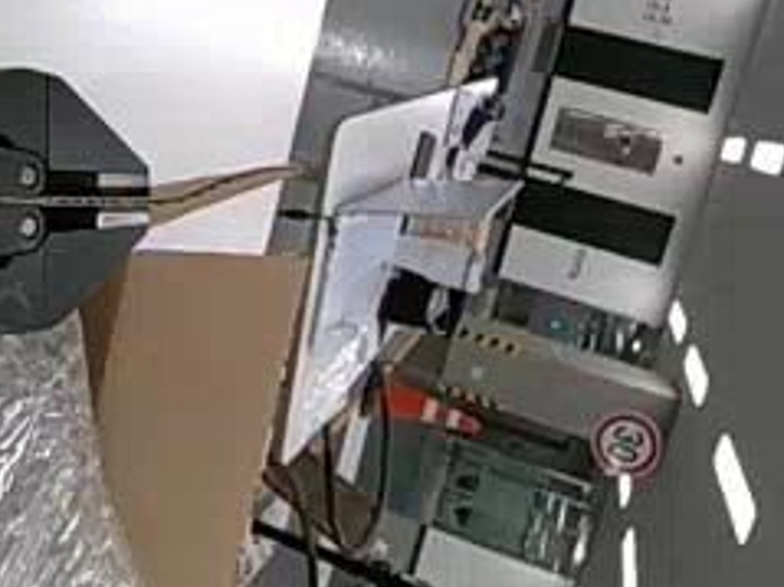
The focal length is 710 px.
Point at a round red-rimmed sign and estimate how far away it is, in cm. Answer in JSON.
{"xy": [628, 444], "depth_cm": 481.5}
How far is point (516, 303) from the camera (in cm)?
1064.1
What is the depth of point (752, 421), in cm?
526.2
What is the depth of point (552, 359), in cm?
820.5
